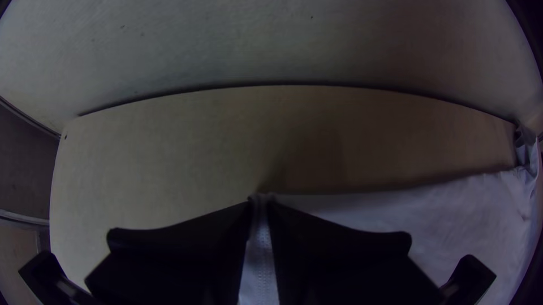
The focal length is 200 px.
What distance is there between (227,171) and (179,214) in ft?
0.153

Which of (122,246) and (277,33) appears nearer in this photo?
(122,246)

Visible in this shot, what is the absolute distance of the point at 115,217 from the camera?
130 mm

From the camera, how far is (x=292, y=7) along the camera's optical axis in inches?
3.74

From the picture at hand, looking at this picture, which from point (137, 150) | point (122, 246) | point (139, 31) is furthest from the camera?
point (137, 150)

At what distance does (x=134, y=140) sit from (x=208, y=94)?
0.257 ft

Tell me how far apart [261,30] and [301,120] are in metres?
0.071

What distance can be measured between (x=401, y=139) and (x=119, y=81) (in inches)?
10.34

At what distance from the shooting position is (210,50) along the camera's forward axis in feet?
0.432

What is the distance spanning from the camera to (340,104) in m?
0.135

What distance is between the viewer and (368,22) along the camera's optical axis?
0.095 m

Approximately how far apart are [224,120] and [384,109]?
0.126 metres

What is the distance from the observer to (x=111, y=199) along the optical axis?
13.5cm

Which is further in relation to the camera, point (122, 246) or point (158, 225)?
point (158, 225)

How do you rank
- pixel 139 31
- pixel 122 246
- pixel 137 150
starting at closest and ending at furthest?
pixel 122 246 → pixel 139 31 → pixel 137 150

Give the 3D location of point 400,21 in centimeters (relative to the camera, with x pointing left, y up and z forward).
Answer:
(-9.8, 9.3, 8.5)

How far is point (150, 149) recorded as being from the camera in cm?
14.3

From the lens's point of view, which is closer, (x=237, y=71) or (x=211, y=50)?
(x=211, y=50)

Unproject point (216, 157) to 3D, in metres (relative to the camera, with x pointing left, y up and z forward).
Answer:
(0.030, -0.002, 0.134)

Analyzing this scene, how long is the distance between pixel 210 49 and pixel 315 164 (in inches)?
4.48

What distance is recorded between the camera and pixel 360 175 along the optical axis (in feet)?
0.390

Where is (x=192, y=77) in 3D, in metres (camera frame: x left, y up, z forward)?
(0.060, 0.070, 0.160)

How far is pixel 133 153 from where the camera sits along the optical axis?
144 mm
